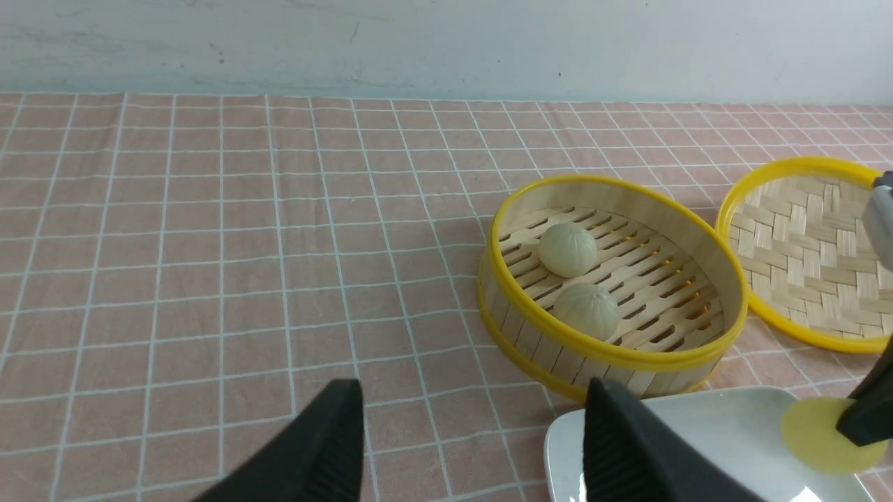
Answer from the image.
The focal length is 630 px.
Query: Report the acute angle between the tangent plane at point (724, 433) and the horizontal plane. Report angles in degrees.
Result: 7 degrees
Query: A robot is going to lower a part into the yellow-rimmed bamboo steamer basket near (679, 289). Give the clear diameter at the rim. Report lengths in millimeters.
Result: 217 mm
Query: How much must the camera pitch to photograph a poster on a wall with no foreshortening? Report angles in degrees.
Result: 43 degrees
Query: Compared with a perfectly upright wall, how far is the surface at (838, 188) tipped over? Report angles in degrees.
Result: 54 degrees
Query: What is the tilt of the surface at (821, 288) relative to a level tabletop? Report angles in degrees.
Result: 13 degrees
